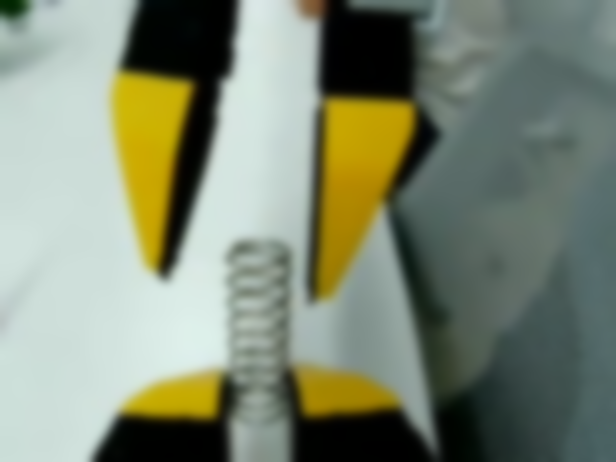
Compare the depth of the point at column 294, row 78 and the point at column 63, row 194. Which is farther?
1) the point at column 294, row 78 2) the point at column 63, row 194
1) the point at column 294, row 78

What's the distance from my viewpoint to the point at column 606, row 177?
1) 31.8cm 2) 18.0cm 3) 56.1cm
2) 18.0cm

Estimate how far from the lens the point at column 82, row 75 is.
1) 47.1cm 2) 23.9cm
1) 47.1cm

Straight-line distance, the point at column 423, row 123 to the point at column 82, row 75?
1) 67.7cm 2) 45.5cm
1) 67.7cm

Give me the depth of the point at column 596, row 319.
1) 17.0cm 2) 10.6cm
1) 17.0cm

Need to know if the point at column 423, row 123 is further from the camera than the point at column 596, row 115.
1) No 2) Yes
2) Yes

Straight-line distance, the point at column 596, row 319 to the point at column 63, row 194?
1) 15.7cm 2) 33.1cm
2) 33.1cm

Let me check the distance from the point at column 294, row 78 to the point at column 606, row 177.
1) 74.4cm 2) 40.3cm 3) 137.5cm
2) 40.3cm

